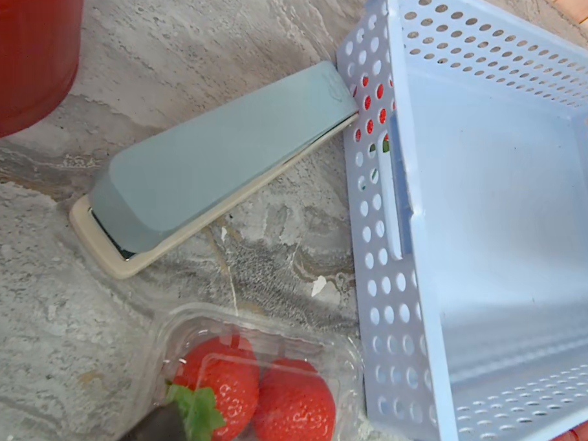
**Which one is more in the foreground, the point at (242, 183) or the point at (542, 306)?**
It's the point at (242, 183).

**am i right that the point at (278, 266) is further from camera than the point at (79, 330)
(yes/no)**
Yes.

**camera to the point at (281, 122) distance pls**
The depth is 21.2 cm.

